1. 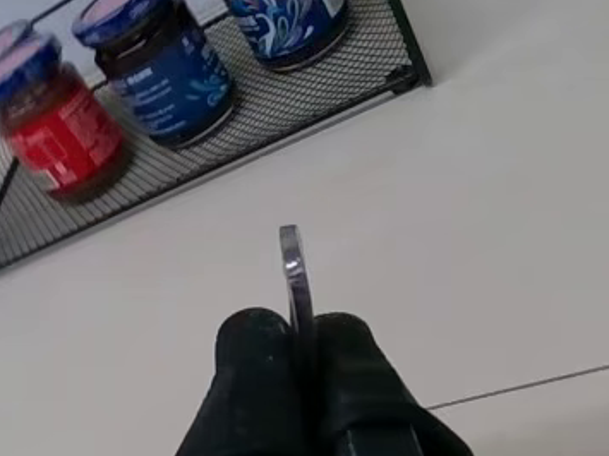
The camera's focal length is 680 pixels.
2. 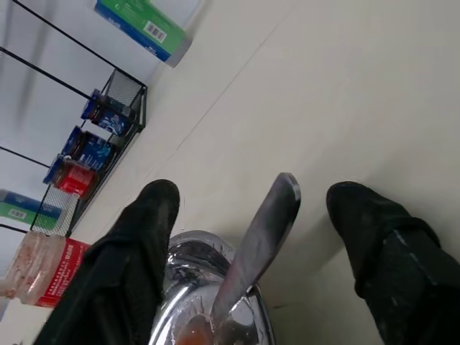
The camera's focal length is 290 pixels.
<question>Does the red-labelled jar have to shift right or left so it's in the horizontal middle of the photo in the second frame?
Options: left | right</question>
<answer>right</answer>
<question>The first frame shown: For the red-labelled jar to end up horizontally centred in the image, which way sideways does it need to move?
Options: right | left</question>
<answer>right</answer>
